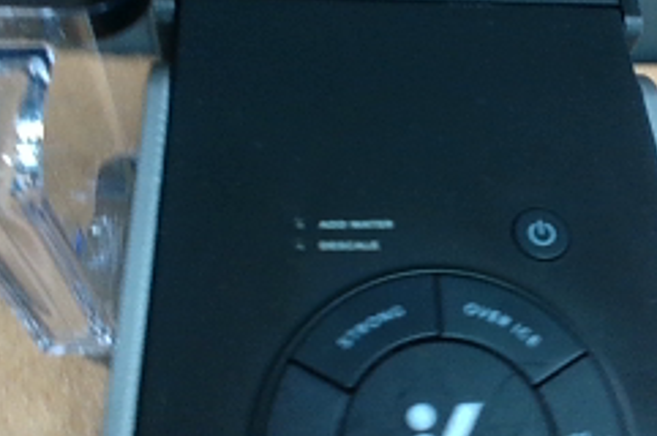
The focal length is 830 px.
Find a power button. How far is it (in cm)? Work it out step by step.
Position in the image: (538, 232)
Endpoints: (516, 234), (568, 234)
Size in the image = 568 - 516 = 52 px
Physical size ≈ 1.1 cm
Distance = focal length × physical size / size in the image = 830 × 1.1 / 52 = 17.6 cm
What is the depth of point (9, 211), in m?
0.217
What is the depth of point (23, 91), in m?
0.214
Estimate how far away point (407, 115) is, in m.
0.185
